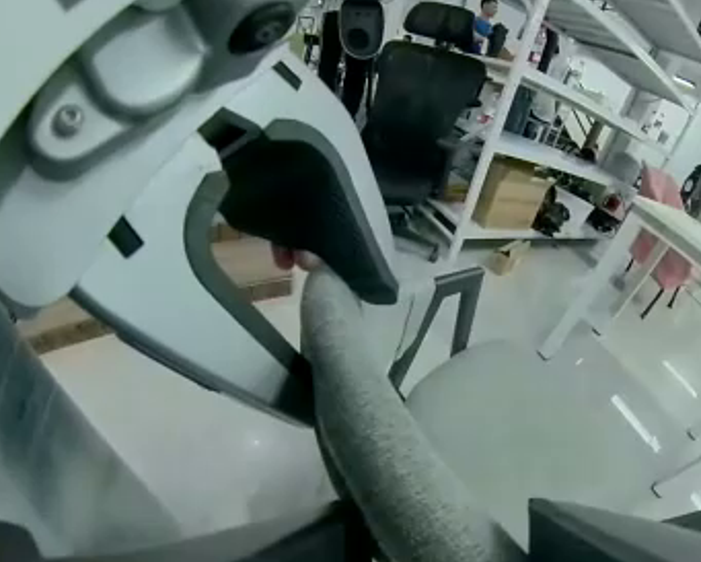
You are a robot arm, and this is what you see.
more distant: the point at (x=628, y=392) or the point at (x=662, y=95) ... point at (x=662, y=95)
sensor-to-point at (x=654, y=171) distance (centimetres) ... 150.6
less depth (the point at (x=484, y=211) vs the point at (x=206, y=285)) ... point at (x=206, y=285)
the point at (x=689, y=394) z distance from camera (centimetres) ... 96.2
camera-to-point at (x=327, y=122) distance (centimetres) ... 12.6
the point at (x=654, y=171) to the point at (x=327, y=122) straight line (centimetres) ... 259.3
